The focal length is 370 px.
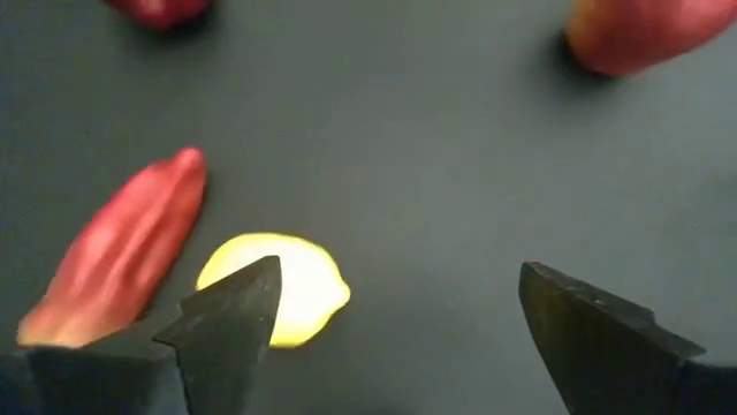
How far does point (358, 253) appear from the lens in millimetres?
223

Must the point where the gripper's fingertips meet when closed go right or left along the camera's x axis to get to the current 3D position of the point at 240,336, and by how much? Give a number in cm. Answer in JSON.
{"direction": "left", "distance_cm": 3.9}

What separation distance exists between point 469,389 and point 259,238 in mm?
142

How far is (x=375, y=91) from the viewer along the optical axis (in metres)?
0.244

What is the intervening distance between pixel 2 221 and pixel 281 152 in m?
0.168

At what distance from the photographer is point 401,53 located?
0.821ft

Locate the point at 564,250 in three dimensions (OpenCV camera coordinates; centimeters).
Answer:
(11.8, 2.5, 22.7)

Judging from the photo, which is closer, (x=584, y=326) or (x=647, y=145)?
(x=584, y=326)

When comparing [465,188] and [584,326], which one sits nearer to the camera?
[584,326]

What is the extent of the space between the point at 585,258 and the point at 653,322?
173 mm

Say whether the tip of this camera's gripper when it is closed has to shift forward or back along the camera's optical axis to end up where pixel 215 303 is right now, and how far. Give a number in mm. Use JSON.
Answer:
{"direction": "back", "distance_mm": 34}

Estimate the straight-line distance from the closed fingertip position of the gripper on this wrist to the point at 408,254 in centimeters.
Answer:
11.5

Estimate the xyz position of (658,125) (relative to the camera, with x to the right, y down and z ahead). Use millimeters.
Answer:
(190, -56, 246)

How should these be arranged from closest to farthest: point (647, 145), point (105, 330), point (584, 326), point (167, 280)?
1. point (584, 326)
2. point (105, 330)
3. point (167, 280)
4. point (647, 145)

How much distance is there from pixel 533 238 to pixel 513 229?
0.013 metres

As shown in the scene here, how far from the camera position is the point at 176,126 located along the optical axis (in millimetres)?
236

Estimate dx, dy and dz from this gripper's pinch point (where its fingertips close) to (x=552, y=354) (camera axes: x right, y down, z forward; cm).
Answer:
(3.4, 1.7, -1.8)

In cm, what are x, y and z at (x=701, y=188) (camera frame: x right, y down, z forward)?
(21.1, -1.3, 23.8)

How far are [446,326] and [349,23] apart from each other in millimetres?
205

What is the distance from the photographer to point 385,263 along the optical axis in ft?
0.729

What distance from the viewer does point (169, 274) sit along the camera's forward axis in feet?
0.712

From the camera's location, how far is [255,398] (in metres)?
0.205

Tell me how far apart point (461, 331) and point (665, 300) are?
0.125m

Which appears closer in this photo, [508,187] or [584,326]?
[584,326]

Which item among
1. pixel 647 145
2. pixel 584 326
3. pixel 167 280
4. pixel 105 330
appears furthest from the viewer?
pixel 647 145

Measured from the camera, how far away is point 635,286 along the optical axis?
0.224 m

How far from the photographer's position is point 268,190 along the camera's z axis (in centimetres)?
22.9
